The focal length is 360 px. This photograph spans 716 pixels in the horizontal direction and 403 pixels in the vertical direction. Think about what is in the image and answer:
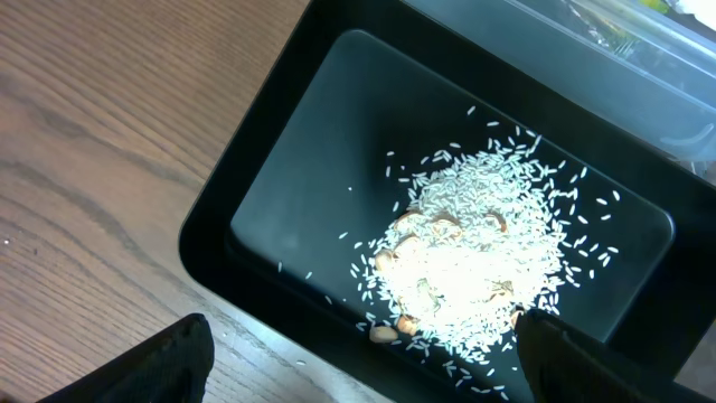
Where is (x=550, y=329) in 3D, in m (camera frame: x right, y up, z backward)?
(0.042, -0.028, -0.081)

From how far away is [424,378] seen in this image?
0.233 m

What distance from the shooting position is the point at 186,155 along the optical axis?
0.781ft

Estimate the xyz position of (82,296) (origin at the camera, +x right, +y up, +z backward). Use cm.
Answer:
(-19.1, -6.4, -24.6)

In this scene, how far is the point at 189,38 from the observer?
0.770 feet

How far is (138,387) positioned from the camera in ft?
0.215

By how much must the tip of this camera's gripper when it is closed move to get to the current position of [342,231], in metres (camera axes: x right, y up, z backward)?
(-0.011, 0.015, -0.138)

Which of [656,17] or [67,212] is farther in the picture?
[67,212]

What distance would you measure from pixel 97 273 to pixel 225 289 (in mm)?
109

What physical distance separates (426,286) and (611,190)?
0.428 ft

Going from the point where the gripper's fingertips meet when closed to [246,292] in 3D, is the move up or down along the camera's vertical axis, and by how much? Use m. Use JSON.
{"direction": "down", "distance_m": 0.020}

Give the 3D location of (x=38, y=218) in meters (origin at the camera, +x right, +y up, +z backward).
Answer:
(-0.219, -0.011, -0.244)

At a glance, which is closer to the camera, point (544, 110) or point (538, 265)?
point (544, 110)

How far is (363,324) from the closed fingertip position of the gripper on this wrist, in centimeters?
14.8

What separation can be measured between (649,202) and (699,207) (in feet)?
0.080

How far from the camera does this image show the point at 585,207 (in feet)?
0.745

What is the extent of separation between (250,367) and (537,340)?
211 millimetres

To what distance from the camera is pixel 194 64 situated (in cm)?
23.5

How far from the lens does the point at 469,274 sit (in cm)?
22.7

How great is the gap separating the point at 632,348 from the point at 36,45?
1.402 feet

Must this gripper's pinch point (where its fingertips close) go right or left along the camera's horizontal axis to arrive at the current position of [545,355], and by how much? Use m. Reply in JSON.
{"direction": "right", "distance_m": 0.043}

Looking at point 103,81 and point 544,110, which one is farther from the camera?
point 103,81

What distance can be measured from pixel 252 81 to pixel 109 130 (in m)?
0.102

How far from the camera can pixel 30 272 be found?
0.808ft

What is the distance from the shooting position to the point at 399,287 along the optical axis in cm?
23.1
